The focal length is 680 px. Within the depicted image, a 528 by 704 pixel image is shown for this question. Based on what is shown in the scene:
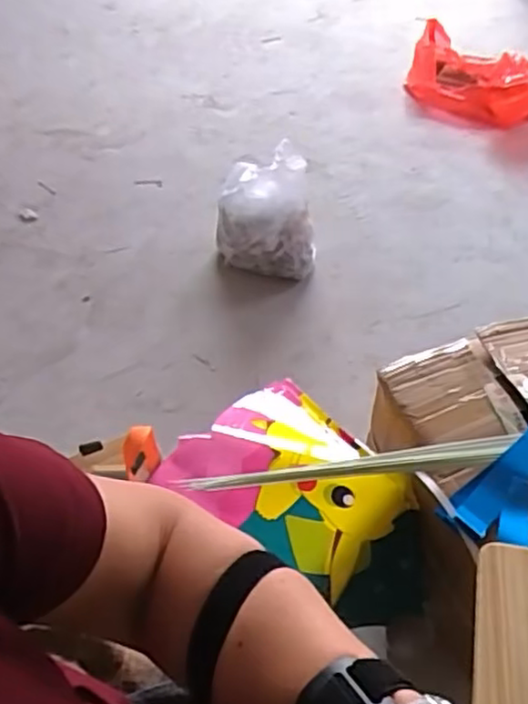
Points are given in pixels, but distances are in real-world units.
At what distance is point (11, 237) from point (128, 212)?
0.32 metres

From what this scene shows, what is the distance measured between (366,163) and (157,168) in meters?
0.62

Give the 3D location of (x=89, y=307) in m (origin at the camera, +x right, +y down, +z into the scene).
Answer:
(-0.419, -0.106, 1.687)

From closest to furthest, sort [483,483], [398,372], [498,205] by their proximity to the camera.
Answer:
1. [483,483]
2. [398,372]
3. [498,205]

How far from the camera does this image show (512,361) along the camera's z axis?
42.53 inches

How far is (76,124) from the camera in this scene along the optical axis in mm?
2208

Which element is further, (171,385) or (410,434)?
(171,385)

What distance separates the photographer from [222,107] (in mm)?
2296

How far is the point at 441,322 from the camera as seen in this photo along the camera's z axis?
160.5cm

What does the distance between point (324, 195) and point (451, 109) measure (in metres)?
0.67

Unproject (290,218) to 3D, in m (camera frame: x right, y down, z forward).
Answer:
(0.066, -0.320, 1.645)

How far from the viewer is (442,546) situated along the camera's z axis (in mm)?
1107

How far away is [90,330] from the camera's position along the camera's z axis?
1651 millimetres

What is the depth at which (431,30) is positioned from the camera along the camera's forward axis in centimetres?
233.0

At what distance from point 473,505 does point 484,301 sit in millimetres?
863

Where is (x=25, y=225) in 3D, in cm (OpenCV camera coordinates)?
(-64.0, -34.0, 191.4)

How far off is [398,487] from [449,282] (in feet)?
2.68

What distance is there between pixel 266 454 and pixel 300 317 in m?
0.65

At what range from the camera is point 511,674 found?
62.5cm

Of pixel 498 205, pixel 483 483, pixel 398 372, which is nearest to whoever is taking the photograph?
pixel 483 483

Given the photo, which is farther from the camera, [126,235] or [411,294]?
[126,235]

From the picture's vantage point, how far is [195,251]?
1.79m

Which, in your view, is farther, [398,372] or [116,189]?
[116,189]
